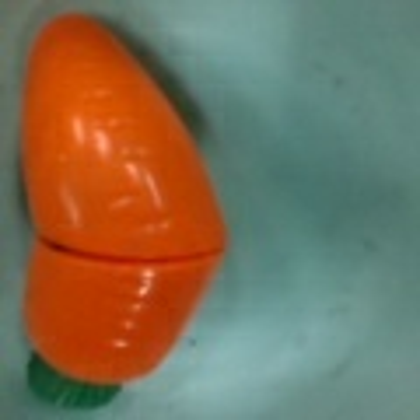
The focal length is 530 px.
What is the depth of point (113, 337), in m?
0.094
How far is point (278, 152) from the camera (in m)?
0.118
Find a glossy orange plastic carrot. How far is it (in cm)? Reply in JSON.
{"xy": [127, 218], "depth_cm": 8.8}
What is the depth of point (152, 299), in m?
0.092
